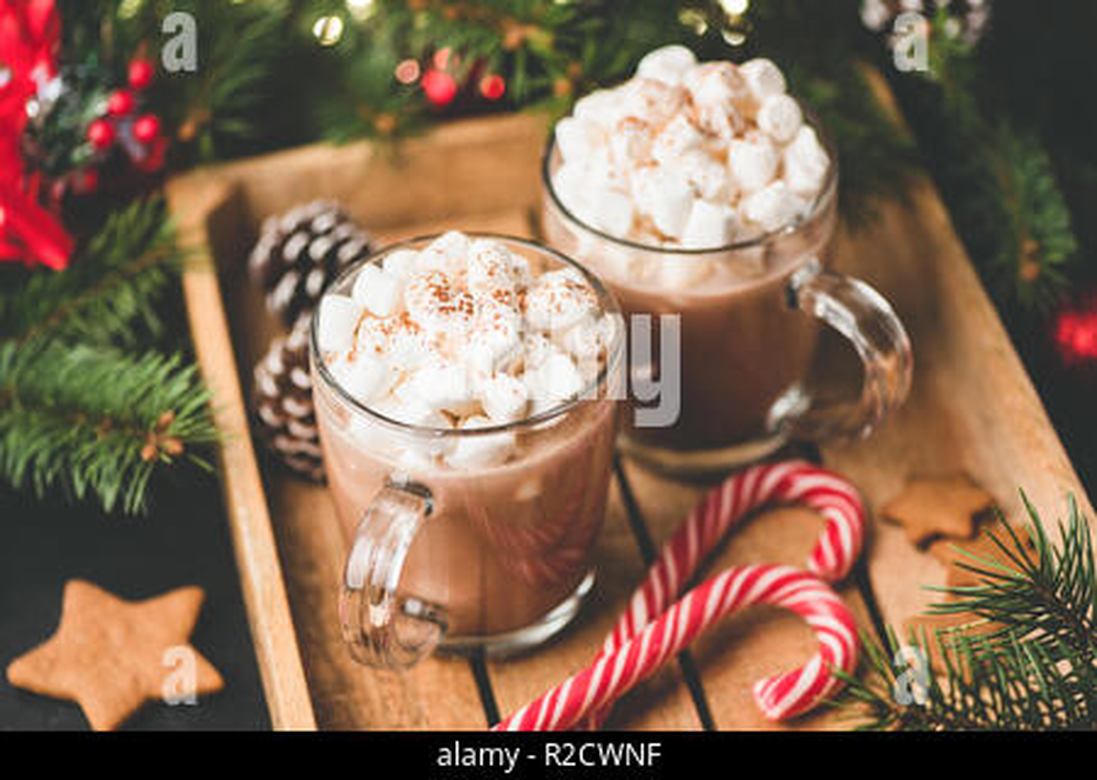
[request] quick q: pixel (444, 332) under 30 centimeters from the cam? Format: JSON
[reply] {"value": false}
